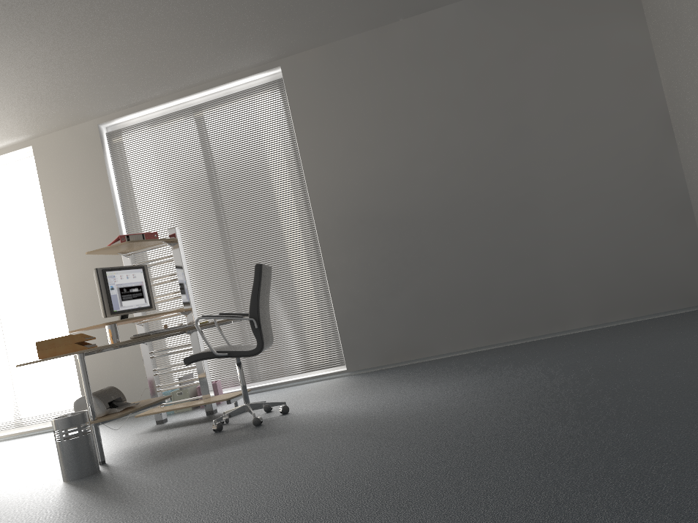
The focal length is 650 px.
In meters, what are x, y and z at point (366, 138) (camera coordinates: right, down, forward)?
(0.16, -1.11, 5.84)

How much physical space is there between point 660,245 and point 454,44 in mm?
2411

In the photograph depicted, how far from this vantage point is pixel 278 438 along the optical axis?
3.68 metres

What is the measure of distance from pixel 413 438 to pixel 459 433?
23 centimetres

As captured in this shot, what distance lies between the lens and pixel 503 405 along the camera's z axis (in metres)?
3.25

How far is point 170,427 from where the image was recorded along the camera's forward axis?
5082mm

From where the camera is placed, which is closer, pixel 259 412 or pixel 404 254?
pixel 259 412

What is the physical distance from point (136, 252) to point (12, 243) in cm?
239

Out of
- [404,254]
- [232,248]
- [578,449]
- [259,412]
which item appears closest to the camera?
[578,449]

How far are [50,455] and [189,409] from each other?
1.24 metres

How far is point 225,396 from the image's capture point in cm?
511

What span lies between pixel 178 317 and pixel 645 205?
436cm

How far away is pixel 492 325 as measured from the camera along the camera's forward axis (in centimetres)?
557

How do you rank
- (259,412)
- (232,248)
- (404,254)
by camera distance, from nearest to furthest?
(259,412) → (404,254) → (232,248)

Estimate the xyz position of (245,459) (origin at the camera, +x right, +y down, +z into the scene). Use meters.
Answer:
(-0.53, 1.02, 3.32)

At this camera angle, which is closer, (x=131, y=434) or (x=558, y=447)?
(x=558, y=447)

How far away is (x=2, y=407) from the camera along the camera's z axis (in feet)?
23.1

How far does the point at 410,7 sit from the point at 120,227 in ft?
11.5

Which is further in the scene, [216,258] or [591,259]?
[216,258]

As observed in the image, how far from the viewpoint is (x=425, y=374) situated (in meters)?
4.88

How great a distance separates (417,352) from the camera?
574 cm

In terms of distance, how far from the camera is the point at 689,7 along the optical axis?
4213 mm

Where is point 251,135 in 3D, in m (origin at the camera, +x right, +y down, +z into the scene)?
(-0.93, -1.20, 6.20)
